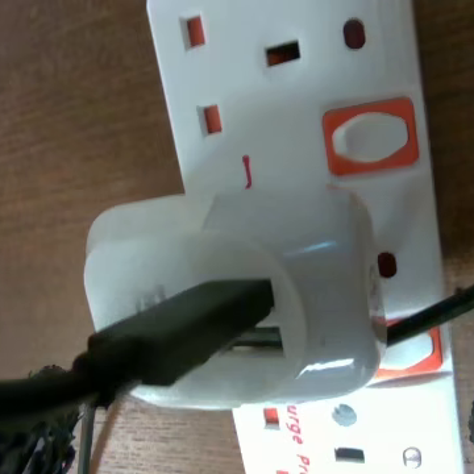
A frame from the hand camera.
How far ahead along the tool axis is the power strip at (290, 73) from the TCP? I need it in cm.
3.7 cm
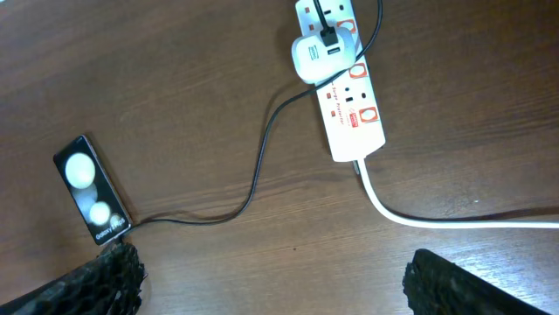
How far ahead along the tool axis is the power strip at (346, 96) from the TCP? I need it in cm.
26.7 cm
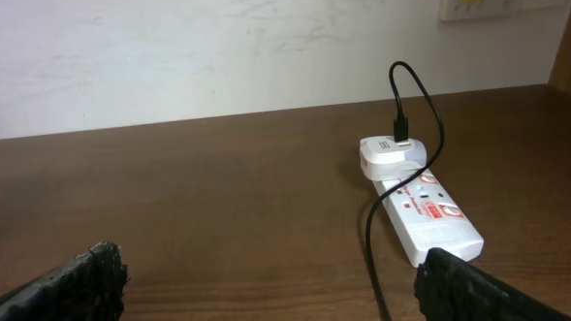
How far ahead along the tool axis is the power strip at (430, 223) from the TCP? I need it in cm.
16.5 cm
